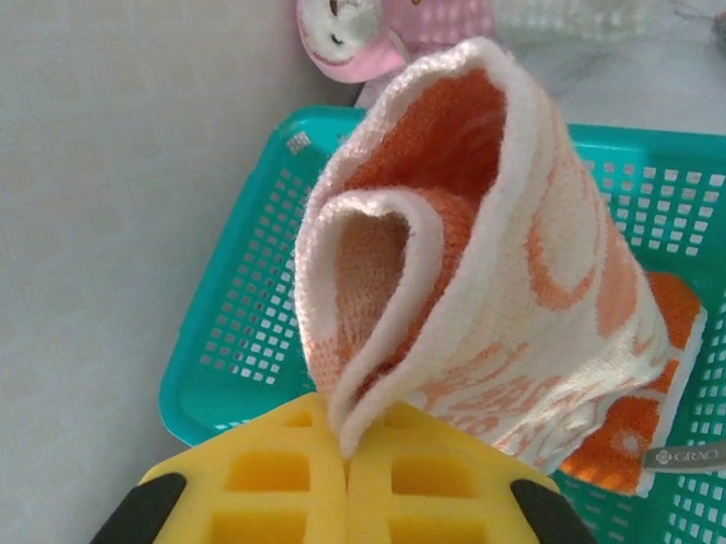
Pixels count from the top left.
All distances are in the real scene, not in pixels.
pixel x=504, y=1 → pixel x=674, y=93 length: 0.148 m
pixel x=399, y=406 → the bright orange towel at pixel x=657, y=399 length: 0.267 m
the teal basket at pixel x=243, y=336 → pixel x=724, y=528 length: 0.311 m
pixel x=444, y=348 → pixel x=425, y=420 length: 0.022 m
